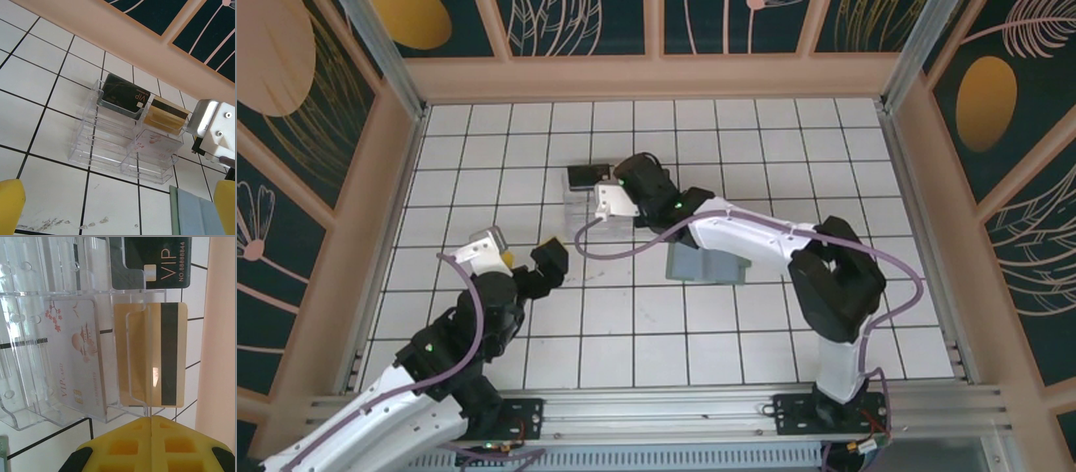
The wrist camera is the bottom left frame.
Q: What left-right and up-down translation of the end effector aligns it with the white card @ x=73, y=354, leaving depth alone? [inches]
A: left 2, up 0
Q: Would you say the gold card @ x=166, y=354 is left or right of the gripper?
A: right
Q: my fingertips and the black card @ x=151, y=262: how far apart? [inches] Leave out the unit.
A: 4
